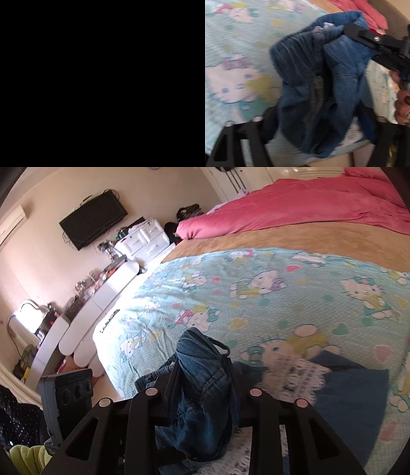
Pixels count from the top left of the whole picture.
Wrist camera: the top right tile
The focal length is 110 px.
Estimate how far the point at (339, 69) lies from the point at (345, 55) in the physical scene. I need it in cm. 1.5 cm
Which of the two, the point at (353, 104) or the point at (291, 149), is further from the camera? the point at (291, 149)
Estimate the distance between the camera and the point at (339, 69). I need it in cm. 9.9 cm
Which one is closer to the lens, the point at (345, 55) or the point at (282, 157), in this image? the point at (345, 55)
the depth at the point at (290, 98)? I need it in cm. 10.6 cm
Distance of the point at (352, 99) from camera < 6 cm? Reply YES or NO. NO
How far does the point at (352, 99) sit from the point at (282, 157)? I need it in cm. 12.7 cm
